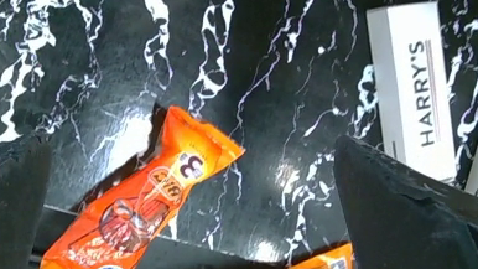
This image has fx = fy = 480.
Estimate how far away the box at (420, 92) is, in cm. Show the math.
True size: about 6.0 cm
Edge pixels: (379, 98), (446, 89)
Size in the image = sqrt((446 - 379)^2 + (98 - 89)^2) = 68 px
Distance = focal length * true size / size in the image = 480 * 6.0 / 68 = 42.4 cm
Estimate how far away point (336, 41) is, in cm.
44.9
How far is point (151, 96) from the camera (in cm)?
39.1
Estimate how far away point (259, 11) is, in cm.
42.4
